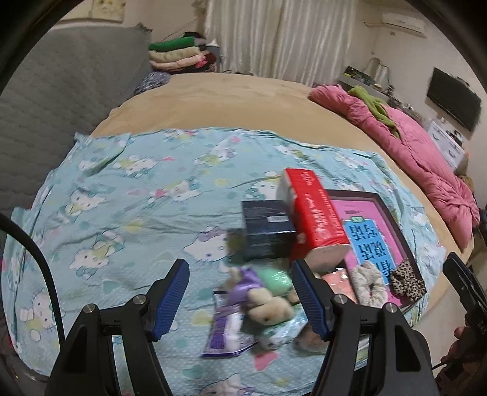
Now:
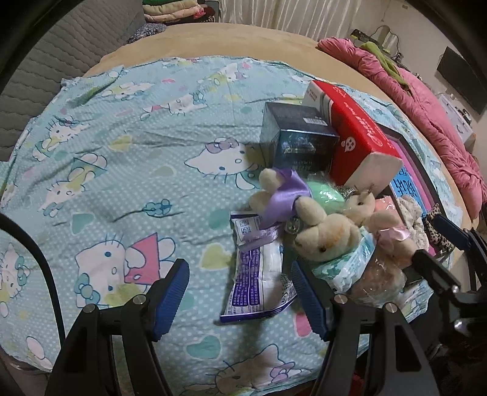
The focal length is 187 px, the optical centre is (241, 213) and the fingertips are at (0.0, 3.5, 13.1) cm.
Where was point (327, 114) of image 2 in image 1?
[291, 206]
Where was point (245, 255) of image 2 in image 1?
[219, 319]
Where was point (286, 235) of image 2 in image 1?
[246, 308]
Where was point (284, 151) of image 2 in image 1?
[252, 245]
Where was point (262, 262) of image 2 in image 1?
[227, 325]
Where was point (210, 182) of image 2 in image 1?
[200, 267]
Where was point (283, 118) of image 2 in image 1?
[251, 220]
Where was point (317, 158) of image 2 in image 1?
[279, 246]
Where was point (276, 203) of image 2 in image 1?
[236, 291]
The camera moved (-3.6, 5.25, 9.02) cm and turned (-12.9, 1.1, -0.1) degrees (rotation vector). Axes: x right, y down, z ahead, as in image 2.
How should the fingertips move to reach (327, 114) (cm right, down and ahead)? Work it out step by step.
In image 1: (291, 206)
Lens distortion: too large to triangulate
Depth ≈ 20.0 cm
Right of the camera ≈ 11.1 cm
Down from the camera ≈ -12.8 cm
From the fingertips = (right, down, depth) − fingertips = (11.1, -12.8, 20.0) − (0.0, 3.5, 13.1) = (11.1, -16.3, 6.9) cm
Between the fingers? no
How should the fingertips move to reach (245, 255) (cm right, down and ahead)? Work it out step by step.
In image 1: (219, 319)
Lens distortion: too large to triangulate
Depth ≈ 14.5 cm
Right of the camera = (x − centre x) × depth ÷ focal length = (245 − 241) × 14.5 ÷ 187 = 0.3 cm
Down from the camera = (y − centre y) × depth ÷ focal length = (255 − 213) × 14.5 ÷ 187 = 3.3 cm
From the fingertips = (right, down, depth) − fingertips = (0.3, 3.3, 14.5) − (0.0, 3.5, 13.1) = (0.3, -0.2, 1.4) cm
Between the fingers? maybe
